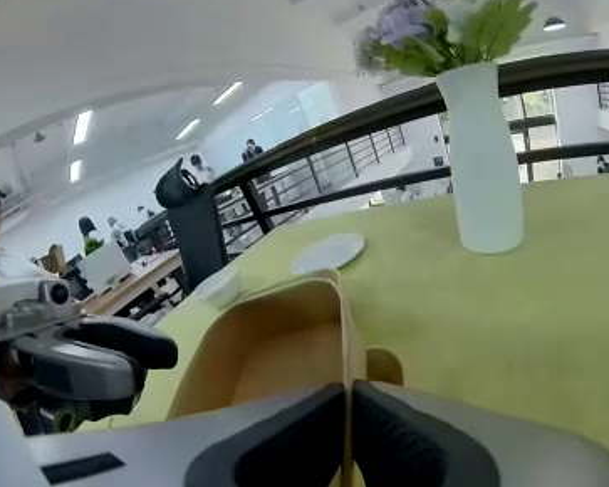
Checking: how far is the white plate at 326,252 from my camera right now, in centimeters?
49.5

